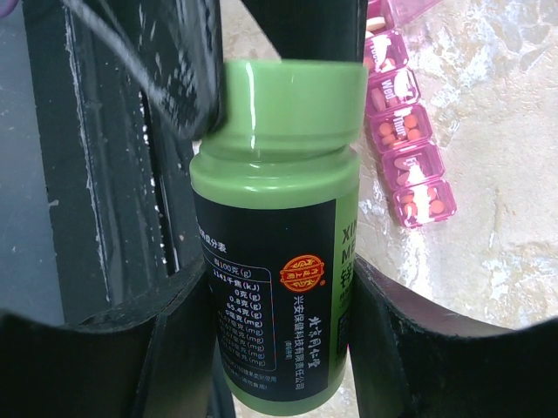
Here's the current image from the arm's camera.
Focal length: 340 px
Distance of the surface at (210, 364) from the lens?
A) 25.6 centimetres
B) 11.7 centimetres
B
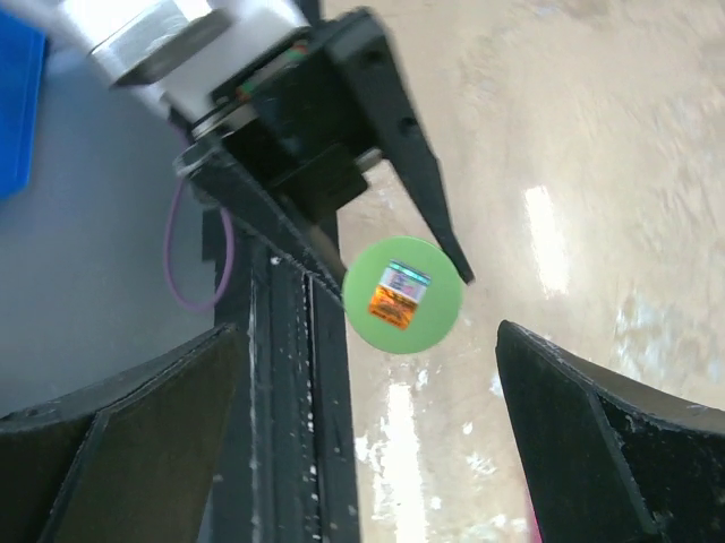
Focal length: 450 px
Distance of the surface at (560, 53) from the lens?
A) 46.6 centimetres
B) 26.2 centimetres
A
